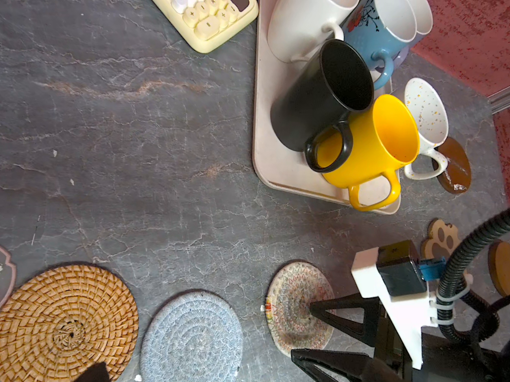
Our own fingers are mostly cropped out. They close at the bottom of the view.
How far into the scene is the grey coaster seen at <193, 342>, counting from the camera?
26.1 cm
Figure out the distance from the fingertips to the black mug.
27.6 cm
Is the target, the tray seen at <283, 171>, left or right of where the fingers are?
right
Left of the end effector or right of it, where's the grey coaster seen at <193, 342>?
left
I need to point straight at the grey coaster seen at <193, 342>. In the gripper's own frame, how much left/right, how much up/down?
left by 4.0 cm and down by 12.6 cm
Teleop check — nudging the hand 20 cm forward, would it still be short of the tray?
yes
